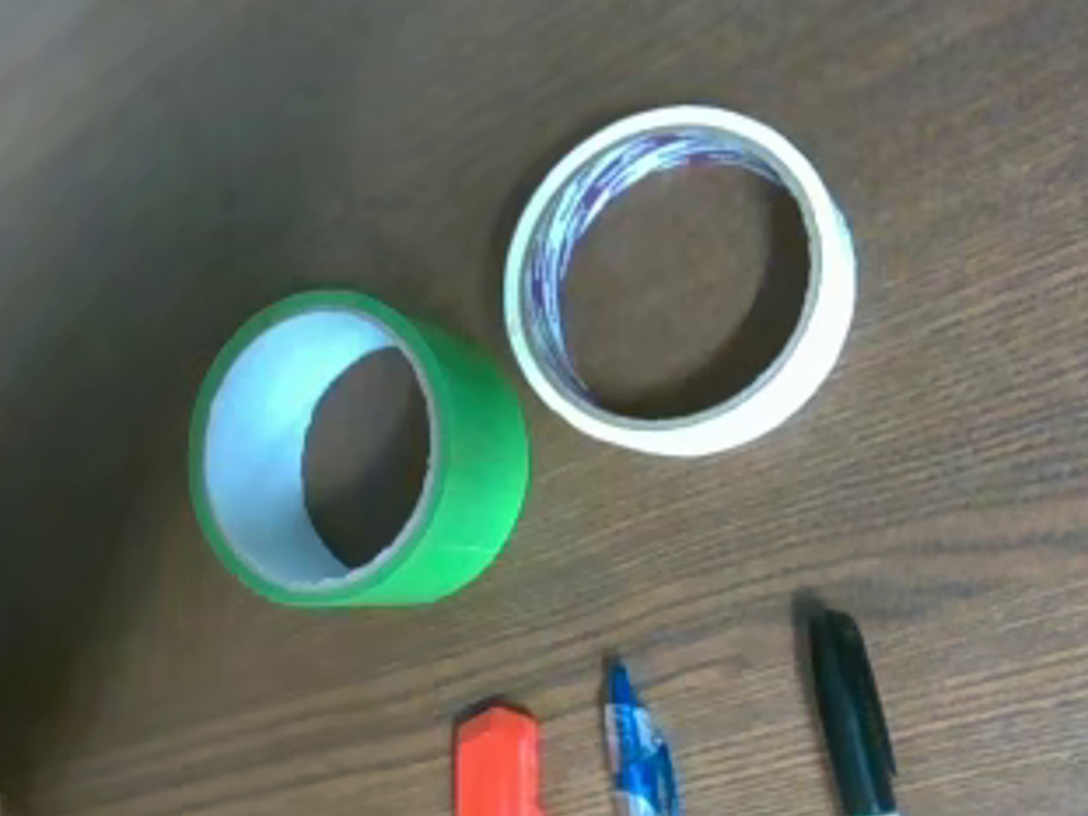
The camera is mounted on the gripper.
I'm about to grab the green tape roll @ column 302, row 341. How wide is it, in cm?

About 9.9 centimeters.

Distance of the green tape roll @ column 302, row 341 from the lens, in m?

The depth is 0.343 meters.

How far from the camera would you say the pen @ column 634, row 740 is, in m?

Around 0.310 meters.

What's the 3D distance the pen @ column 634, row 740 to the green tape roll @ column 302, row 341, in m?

About 0.150 meters.

